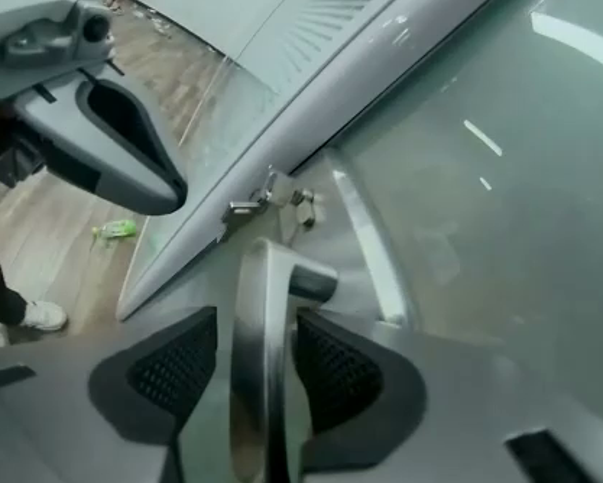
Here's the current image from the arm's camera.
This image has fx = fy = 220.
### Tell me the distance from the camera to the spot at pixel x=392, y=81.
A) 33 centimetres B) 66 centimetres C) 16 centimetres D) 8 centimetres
C)

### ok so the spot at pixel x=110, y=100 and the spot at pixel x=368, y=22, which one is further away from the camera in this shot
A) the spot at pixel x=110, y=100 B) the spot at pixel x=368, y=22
B)

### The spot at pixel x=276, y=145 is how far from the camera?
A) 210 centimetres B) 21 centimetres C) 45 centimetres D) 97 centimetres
B)

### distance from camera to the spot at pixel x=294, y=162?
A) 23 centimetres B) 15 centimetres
A)

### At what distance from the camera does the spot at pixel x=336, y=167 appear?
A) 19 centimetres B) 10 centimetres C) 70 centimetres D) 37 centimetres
A)

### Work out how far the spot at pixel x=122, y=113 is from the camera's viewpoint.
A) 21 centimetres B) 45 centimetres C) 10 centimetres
C)

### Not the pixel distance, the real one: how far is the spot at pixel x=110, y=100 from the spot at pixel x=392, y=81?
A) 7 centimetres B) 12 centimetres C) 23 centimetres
C)

